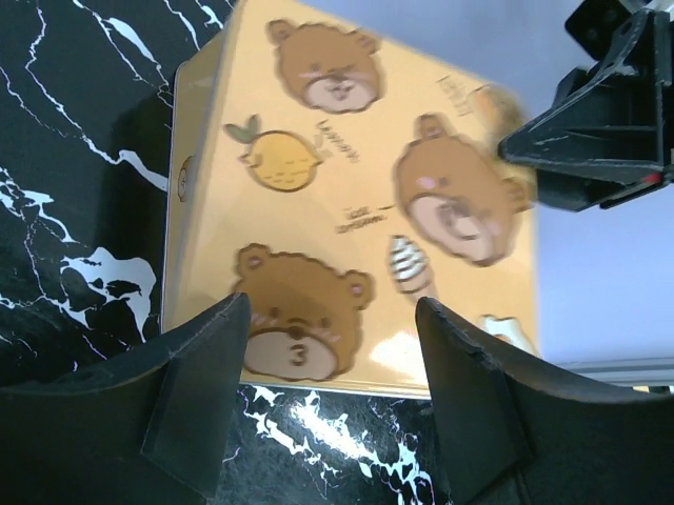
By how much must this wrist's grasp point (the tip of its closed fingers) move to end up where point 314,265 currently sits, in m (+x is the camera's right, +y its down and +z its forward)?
(-0.008, -0.015, 0.026)

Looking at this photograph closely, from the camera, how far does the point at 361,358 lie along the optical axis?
0.572 feet

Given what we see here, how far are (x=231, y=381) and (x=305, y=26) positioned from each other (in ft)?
0.557

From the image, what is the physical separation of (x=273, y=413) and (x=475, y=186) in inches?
6.71

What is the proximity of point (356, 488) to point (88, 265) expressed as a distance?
8.50 inches

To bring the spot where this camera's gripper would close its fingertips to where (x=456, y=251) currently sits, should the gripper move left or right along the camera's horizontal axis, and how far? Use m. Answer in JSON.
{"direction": "right", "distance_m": 0.061}

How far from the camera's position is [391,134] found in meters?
0.207

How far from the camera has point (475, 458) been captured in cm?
9.0

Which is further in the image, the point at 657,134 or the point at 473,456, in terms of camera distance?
the point at 657,134

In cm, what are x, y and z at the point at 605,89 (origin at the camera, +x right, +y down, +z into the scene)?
(15.2, -9.5, 23.1)

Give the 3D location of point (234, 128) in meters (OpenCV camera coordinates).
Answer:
(-0.044, -0.054, 0.174)

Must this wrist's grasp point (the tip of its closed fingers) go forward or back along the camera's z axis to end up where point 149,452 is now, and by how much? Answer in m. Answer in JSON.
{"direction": "back", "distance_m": 0.076}

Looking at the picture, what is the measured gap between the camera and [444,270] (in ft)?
0.662

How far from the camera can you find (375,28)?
14.20 inches

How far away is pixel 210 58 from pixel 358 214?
0.103 m

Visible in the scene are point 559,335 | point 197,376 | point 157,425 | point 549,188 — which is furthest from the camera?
point 559,335

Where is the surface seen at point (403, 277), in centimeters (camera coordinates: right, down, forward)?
(3.0, 1.0, 19.1)

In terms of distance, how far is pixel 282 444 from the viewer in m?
0.234

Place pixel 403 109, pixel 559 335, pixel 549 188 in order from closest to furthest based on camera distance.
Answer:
pixel 403 109, pixel 549 188, pixel 559 335

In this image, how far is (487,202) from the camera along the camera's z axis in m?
0.224

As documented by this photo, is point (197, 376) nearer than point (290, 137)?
Yes

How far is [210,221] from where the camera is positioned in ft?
0.531

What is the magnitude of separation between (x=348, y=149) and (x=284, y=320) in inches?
3.34

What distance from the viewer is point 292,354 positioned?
6.49 inches

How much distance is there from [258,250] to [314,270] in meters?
0.025

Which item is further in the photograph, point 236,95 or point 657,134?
point 657,134

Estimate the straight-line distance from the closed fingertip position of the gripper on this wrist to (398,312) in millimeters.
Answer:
47
